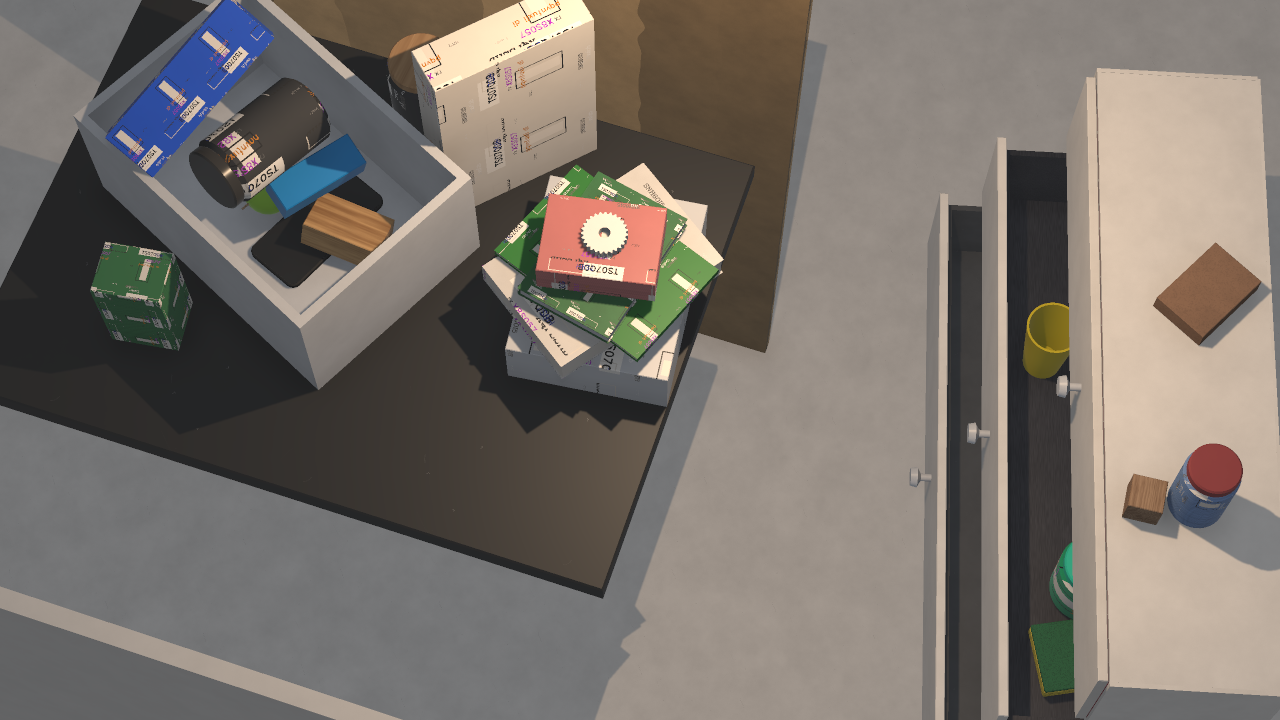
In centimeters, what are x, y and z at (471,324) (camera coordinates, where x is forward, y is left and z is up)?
(280.4, 19.7, 4.1)

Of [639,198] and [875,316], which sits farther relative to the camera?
[875,316]

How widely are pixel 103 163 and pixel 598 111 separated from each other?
74.3 cm

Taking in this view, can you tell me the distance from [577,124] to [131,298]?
21.86 inches

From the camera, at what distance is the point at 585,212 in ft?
8.748

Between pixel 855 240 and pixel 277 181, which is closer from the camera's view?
pixel 277 181

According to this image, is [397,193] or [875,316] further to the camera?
[875,316]

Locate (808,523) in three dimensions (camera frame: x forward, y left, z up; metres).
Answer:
(3.658, -0.257, -0.249)

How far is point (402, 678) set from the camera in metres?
3.556

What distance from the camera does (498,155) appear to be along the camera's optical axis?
278.8 cm

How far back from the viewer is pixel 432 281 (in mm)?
2808

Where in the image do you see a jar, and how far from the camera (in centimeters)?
(260,142), 270.5 centimeters

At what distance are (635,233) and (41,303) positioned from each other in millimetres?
718

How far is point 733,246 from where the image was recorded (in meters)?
3.479

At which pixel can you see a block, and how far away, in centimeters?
[316, 176], 277.7 centimeters

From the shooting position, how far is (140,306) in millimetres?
2689

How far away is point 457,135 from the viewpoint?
269.9 cm

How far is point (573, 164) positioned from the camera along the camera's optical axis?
2.891 m

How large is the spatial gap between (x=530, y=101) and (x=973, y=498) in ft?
3.169
